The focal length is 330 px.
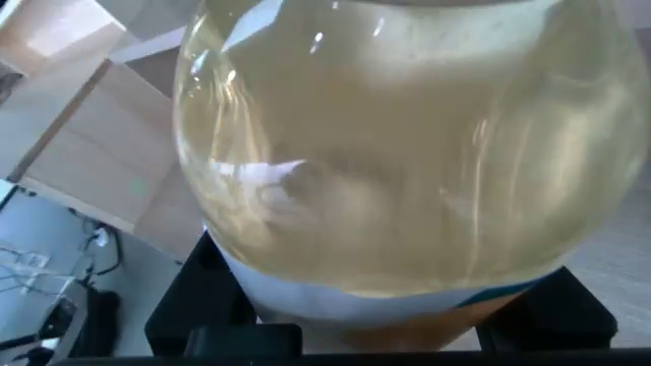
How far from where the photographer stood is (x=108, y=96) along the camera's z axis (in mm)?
726

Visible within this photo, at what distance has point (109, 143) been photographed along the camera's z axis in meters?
0.747

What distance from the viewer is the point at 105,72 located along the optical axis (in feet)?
2.340

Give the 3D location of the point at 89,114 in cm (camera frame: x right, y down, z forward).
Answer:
(-50.4, -14.6, 70.5)

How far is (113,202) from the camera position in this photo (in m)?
0.776

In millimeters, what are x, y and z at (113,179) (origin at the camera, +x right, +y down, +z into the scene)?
(-490, -6, 768)

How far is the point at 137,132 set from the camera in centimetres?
79.0

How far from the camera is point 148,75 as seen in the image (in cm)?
77.2

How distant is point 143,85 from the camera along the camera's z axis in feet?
2.554

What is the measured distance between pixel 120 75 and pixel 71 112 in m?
0.128

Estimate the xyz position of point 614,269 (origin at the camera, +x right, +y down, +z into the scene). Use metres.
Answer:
(0.276, 0.083, 0.310)

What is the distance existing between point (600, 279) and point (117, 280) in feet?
7.548

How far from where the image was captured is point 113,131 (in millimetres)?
749

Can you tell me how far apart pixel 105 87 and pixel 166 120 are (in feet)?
0.483

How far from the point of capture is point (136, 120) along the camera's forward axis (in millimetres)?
782

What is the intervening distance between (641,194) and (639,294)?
0.327 ft
